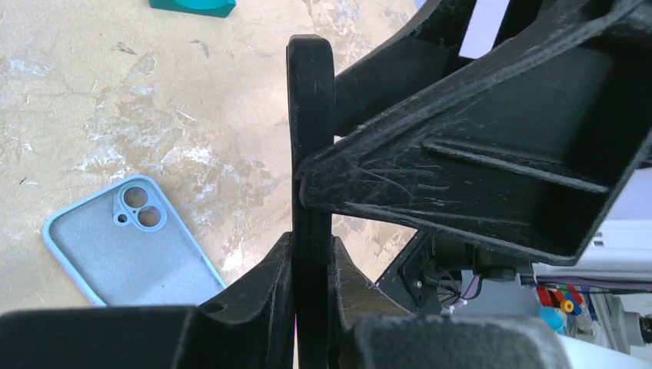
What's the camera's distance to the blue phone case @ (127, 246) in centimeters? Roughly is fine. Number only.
24

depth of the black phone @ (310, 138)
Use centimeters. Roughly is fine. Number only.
9

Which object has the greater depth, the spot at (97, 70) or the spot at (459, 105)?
spot at (97, 70)

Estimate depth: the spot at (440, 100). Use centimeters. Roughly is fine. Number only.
8

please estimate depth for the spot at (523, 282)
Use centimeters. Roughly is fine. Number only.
74

